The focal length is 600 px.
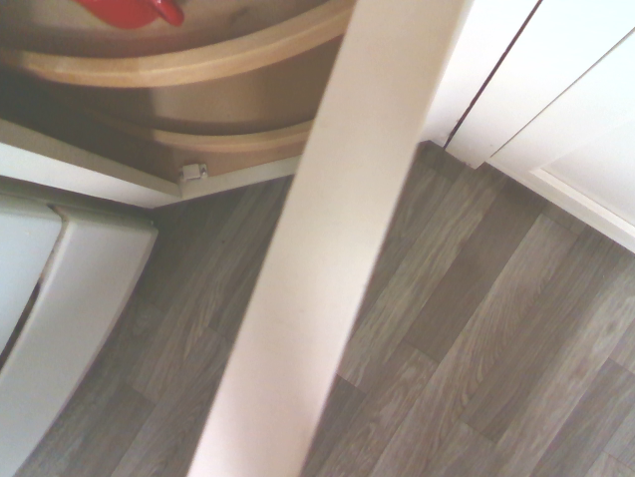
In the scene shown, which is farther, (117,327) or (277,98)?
(117,327)

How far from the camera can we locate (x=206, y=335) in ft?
3.101

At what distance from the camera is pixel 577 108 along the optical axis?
528mm

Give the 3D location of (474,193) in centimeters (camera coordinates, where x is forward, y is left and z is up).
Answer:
(91.3, -23.6, 6.9)

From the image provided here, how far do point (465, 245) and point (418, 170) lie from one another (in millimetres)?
135

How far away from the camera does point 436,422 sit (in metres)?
0.920

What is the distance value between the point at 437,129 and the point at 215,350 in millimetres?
472

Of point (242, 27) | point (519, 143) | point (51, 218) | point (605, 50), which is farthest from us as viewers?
point (519, 143)

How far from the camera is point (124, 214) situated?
81.4cm

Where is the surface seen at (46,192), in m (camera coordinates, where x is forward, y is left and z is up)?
(0.642, 0.285, 0.049)

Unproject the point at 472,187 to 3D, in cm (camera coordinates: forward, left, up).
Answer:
(91.3, -23.3, 7.8)

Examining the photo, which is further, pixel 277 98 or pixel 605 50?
pixel 277 98

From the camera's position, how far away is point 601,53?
16.44 inches

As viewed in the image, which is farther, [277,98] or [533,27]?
[277,98]

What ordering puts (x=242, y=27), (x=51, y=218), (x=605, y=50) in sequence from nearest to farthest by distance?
(x=605, y=50) → (x=242, y=27) → (x=51, y=218)

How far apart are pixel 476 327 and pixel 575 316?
14.4 centimetres

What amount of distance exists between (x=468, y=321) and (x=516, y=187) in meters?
0.215

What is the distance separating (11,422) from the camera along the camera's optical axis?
28.83 inches

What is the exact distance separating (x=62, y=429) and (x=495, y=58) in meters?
0.843

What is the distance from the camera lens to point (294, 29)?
44.6 centimetres

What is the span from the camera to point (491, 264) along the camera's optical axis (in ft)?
2.992

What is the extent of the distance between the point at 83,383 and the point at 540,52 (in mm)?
821

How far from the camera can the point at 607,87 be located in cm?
46.2
